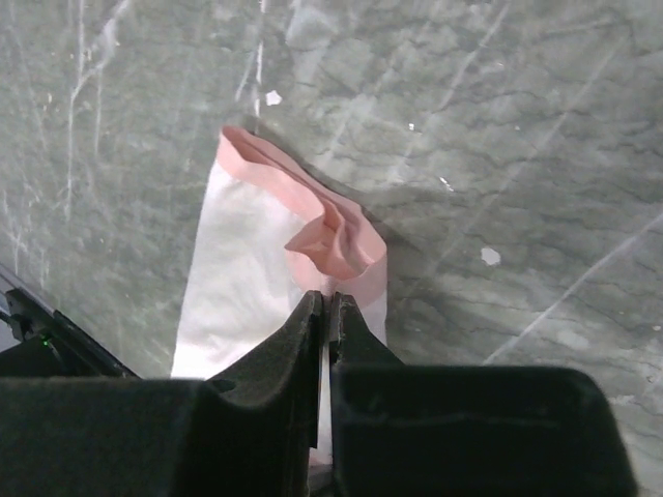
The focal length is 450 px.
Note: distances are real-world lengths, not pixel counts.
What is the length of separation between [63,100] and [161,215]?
0.109 metres

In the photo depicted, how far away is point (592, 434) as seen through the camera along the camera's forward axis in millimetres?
31

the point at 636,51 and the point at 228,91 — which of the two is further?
the point at 228,91

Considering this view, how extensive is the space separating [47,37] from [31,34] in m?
0.019

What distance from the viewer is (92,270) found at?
36.3 cm

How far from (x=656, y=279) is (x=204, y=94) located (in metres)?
0.201

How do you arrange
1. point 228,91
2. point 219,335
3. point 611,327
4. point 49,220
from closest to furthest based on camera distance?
point 611,327, point 228,91, point 219,335, point 49,220

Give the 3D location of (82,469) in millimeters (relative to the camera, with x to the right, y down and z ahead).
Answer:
(-17, 15, 31)

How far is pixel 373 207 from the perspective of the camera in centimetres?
18.3

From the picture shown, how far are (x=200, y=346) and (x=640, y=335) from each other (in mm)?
233

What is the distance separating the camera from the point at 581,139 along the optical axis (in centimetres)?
13.0

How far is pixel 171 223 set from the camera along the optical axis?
27.4 cm

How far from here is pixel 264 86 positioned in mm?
196

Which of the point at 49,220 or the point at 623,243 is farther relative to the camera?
the point at 49,220

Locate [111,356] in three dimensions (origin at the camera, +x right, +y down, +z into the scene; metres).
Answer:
(-0.192, 0.095, 0.400)

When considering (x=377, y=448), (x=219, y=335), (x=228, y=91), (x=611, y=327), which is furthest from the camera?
(x=219, y=335)

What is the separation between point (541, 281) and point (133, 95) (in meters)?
0.231

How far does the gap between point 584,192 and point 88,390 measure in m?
0.142

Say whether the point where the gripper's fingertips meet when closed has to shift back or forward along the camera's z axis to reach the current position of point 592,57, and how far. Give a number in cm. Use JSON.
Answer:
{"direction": "back", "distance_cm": 2.7}

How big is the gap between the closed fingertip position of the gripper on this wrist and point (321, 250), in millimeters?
28

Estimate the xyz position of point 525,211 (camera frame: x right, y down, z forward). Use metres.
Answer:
(0.065, -0.012, 0.147)

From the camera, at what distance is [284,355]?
9.3 cm

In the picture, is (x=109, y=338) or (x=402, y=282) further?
(x=109, y=338)

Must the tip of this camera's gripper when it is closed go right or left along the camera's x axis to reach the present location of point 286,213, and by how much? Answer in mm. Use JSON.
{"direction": "left", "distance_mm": 21}

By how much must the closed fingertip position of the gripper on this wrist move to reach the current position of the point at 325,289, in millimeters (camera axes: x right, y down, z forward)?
(-2, -3, 15)

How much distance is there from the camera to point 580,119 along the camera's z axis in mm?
128

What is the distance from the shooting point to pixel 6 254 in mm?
475
